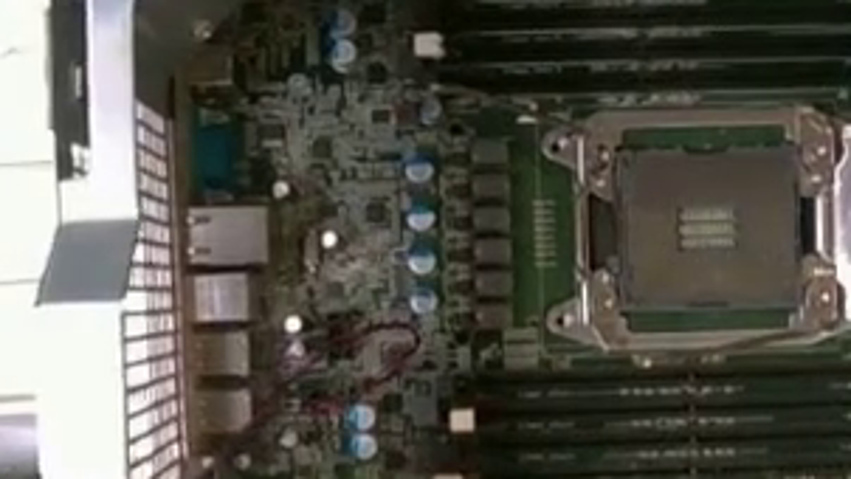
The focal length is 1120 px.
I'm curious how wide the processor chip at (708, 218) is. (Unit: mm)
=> ~57 millimetres
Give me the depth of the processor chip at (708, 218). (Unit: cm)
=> ~35.5 centimetres
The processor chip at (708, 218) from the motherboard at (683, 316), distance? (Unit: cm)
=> ~3.2 centimetres
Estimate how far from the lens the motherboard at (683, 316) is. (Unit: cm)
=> ~35.7 centimetres
